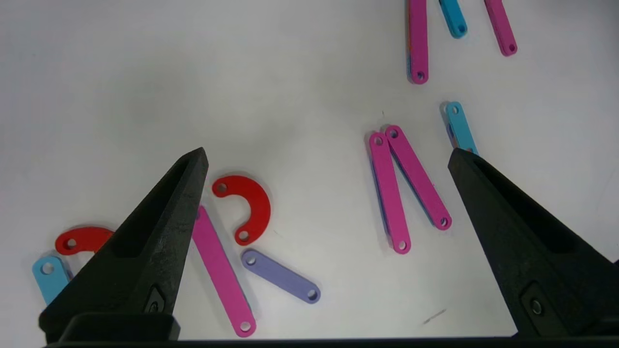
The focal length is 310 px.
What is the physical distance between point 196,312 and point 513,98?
0.43 m

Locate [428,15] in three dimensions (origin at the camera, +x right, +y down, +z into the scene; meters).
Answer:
(0.143, -0.183, 0.361)

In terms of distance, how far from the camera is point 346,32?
33.7 cm

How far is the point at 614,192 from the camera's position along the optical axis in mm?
411

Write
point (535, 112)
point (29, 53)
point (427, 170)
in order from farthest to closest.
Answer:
point (535, 112)
point (427, 170)
point (29, 53)

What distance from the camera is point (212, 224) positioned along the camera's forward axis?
0.29 meters

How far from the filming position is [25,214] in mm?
261

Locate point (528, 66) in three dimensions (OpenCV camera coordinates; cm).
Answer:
(28.1, -13.3, 39.0)

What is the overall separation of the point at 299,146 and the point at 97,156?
184mm

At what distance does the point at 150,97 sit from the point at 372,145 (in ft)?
0.72

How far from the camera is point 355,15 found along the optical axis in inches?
13.40

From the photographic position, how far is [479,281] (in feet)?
1.17

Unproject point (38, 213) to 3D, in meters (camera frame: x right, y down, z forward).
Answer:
(-0.228, 0.036, 0.263)

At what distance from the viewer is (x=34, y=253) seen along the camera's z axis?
0.26 m

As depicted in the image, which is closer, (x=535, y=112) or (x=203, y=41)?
(x=203, y=41)

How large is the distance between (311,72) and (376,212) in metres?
0.16

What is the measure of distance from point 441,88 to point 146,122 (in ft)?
1.04

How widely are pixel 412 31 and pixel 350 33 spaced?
7.1 centimetres

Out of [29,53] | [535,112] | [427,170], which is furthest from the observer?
[535,112]

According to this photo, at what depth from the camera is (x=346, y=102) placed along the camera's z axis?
33.2cm

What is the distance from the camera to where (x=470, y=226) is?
35.9 cm

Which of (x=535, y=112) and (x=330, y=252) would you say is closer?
(x=330, y=252)
